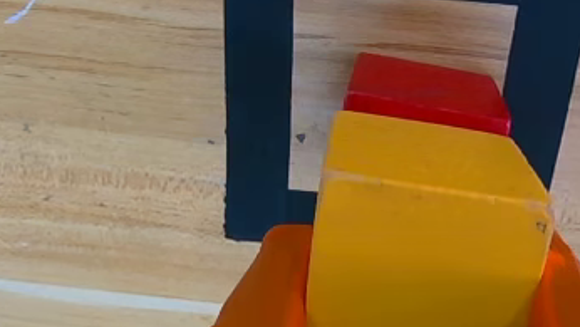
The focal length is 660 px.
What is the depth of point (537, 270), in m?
0.117
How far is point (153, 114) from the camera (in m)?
0.201
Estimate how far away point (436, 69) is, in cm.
18.5
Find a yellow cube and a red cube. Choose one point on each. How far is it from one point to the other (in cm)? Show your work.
Yellow cube: at (435, 215), depth ≈ 11.3 cm
Red cube: at (389, 86), depth ≈ 16.3 cm
Difference across the image ≈ 3.2 cm
Depth difference = 16.3 − 11.3 = 5.0 cm
Total distance = √(difference across the image² + depth difference²) = √(3.2² + 5.0²) = 5.9 cm
